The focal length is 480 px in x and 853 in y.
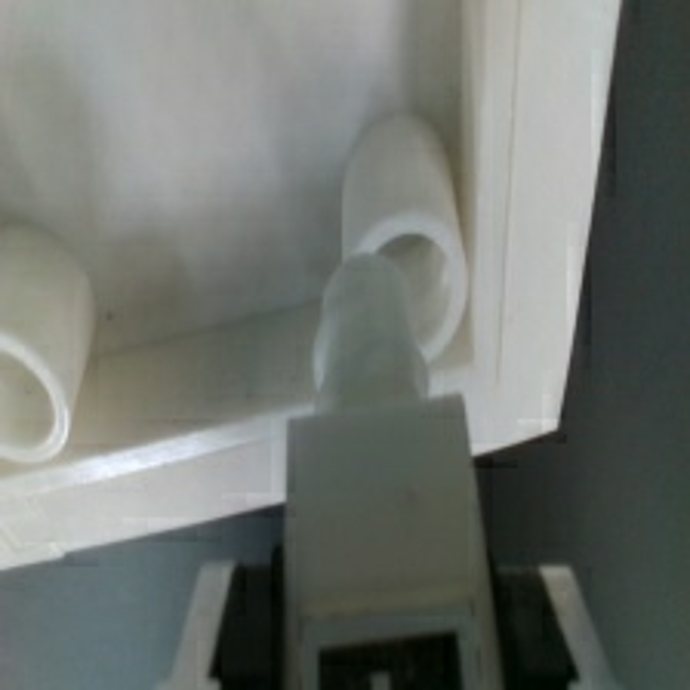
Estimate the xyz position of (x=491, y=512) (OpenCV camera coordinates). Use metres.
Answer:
(0.067, 0.046, 0.230)

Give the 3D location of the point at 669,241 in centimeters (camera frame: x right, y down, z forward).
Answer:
(10.9, -1.9, 16.7)

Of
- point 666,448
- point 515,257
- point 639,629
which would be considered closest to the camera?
point 515,257

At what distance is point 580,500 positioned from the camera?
0.752 ft

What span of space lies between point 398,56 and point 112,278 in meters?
0.098

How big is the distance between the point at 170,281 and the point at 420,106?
0.085 meters

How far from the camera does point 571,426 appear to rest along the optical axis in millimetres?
206

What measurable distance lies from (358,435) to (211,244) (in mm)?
93

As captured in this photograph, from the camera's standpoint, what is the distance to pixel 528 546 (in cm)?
24.4

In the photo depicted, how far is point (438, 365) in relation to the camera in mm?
144

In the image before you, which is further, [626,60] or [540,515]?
[540,515]

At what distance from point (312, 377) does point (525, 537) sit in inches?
5.56

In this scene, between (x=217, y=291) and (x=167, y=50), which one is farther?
(x=217, y=291)

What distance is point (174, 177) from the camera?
0.142 metres

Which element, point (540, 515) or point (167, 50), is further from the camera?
point (540, 515)

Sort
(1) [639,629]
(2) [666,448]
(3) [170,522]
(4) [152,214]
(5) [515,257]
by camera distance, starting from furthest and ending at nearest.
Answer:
(1) [639,629] → (2) [666,448] → (3) [170,522] → (4) [152,214] → (5) [515,257]

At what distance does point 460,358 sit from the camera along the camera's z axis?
0.142m

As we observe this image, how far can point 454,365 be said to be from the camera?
0.143 meters

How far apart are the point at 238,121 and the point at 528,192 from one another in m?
0.078

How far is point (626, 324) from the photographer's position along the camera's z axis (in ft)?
0.598

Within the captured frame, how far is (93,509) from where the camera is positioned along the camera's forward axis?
0.163 m

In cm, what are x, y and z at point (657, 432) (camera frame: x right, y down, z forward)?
(13.2, 2.3, 21.0)
